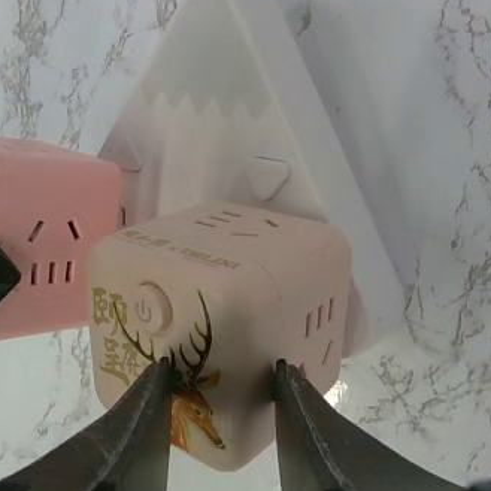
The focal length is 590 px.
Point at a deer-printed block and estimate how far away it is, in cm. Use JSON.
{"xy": [226, 288], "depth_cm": 13.2}
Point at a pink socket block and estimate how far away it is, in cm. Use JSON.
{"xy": [36, 199], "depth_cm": 17.8}
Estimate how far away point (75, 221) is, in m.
0.190
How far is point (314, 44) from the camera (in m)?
0.225
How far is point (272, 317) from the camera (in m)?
0.140
